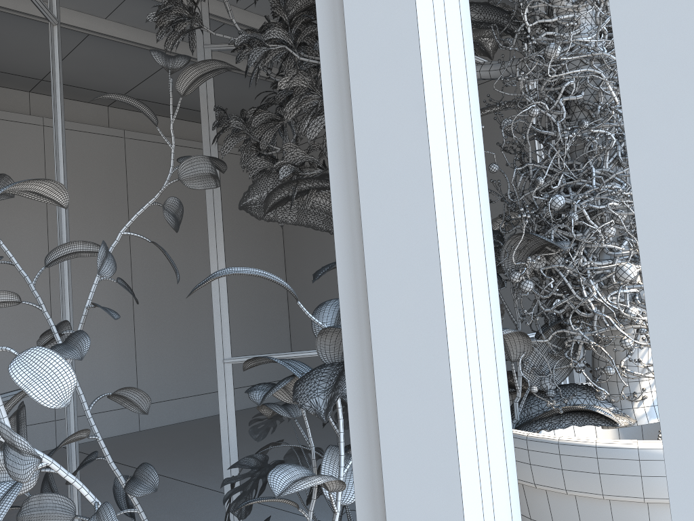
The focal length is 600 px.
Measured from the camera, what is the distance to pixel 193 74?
1282 mm

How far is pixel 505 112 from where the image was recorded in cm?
672

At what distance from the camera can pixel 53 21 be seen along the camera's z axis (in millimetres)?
1839

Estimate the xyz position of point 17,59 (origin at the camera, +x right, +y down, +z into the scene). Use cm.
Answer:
(-362, -221, 661)

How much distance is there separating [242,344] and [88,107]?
386 centimetres

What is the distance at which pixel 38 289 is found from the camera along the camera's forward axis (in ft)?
22.6

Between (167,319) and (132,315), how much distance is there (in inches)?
18.9

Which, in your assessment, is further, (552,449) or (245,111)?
(245,111)

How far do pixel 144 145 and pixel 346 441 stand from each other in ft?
15.6

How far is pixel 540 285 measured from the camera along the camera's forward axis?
101 centimetres

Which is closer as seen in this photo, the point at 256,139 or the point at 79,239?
the point at 256,139

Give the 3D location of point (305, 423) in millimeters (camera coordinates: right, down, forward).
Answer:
(-73, 288, 1063)

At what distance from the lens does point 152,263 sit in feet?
26.0

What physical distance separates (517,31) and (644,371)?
63 centimetres

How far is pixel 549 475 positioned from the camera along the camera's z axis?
86 cm

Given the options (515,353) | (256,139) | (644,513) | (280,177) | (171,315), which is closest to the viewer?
(644,513)

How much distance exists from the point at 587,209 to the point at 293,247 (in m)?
8.40

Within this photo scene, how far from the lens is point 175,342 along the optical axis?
8013mm

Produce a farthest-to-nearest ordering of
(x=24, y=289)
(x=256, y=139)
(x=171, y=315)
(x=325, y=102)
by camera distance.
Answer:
(x=171, y=315)
(x=24, y=289)
(x=256, y=139)
(x=325, y=102)

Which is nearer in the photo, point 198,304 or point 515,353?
point 515,353

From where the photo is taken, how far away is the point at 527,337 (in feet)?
3.19

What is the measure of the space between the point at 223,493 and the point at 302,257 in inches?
197

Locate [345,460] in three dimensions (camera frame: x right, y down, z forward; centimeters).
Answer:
(0, 34, 101)
